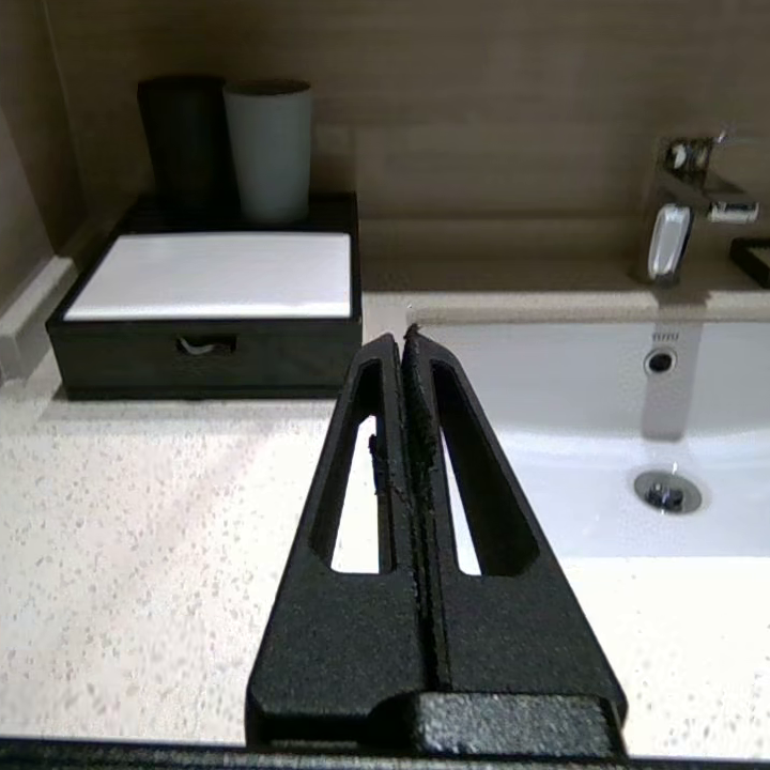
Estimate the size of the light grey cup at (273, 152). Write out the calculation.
True size: about 12.2 cm
Endpoints: (266, 80), (280, 222)
Size in the image = sqrt((280 - 266)^2 + (222 - 80)^2) = 143 px
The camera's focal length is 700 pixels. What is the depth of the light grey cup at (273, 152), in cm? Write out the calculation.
Depth = focal length * true size / size in the image = 700 * 12.2 / 143 = 59.7 cm
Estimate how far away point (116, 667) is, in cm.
32.4
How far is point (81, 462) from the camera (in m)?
0.448
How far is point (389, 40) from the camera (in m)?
0.609
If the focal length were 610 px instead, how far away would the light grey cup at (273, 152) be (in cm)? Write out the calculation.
Depth = focal length * true size / size in the image = 610 * 12.2 / 143 = 52.0 cm
